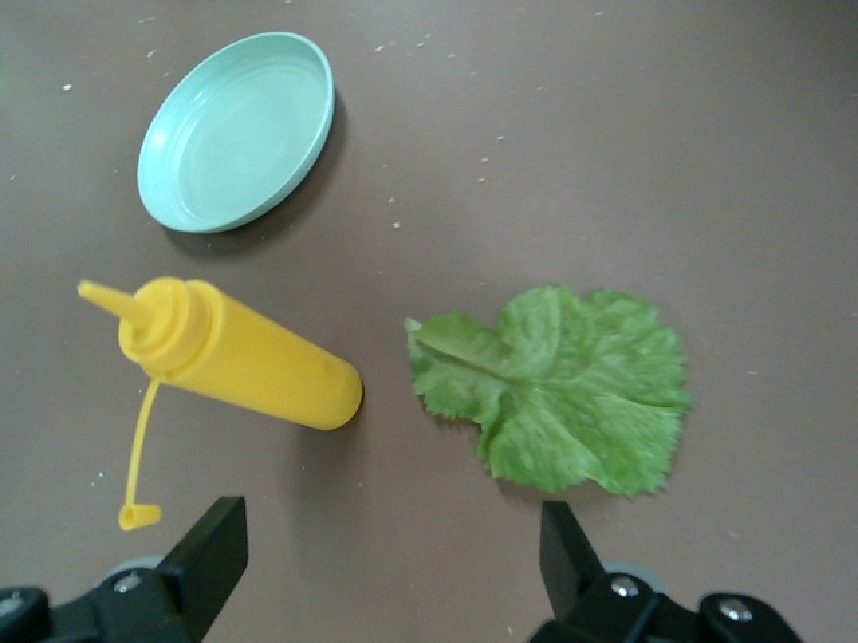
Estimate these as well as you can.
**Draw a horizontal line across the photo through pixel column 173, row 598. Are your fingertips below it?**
no

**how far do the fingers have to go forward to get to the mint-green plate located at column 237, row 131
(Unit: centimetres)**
32.6 centimeters

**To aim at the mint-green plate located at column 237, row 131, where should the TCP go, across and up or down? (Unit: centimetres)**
16.1 centimeters to the left / 19.6 centimeters up

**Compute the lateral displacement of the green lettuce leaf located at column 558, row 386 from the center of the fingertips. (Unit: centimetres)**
8.2 centimeters to the right

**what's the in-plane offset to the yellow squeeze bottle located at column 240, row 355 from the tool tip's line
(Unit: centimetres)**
7.6 centimeters to the left / 3.6 centimeters up

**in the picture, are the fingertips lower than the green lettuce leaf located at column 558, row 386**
yes

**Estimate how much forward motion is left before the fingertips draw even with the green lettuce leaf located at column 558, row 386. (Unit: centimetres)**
12.8 centimeters

